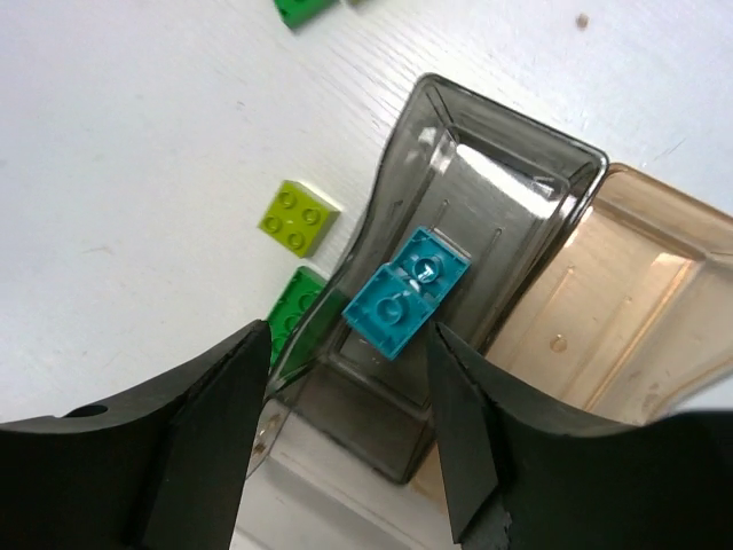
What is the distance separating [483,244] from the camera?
0.791 ft

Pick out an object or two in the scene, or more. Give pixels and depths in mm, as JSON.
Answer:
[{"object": "box", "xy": [514, 128], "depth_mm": 181}]

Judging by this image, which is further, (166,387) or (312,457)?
(312,457)

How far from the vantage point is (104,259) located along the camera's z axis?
0.30 metres

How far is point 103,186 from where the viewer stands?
0.963 feet

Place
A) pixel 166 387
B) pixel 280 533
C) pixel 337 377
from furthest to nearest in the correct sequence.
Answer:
pixel 280 533
pixel 337 377
pixel 166 387

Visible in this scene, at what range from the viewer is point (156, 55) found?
272mm

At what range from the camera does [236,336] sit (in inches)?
4.89

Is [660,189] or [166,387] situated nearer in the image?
[166,387]

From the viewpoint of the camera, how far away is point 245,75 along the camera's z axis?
260mm

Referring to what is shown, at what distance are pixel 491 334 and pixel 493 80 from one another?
0.429 ft

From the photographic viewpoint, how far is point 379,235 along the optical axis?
0.765ft

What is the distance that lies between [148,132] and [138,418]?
263 mm

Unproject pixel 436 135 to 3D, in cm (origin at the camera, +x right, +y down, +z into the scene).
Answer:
(3.6, -7.5, 23.1)

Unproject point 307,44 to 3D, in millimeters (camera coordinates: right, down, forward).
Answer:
(-33, -133, 250)

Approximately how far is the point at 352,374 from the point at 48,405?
0.786ft

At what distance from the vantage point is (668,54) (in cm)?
21.1

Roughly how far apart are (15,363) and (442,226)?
330 millimetres
